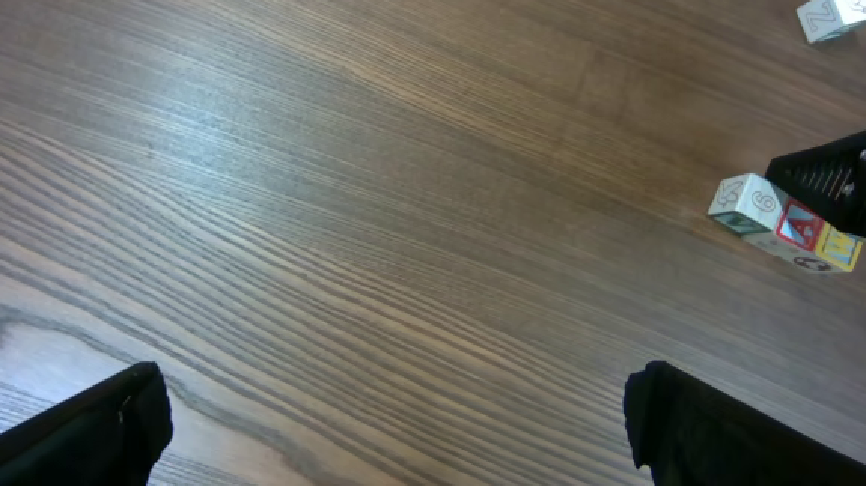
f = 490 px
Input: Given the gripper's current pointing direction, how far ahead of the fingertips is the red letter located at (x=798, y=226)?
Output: 22 cm
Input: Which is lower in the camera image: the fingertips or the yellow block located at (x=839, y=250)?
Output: The fingertips
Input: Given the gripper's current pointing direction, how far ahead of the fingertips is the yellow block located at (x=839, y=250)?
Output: 21 cm
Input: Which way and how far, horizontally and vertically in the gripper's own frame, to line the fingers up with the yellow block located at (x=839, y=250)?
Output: Right by 30 cm; down by 9 cm
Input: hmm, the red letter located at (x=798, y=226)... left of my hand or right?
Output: Right
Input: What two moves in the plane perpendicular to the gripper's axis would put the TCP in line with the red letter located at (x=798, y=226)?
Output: Right by 27 cm; down by 8 cm
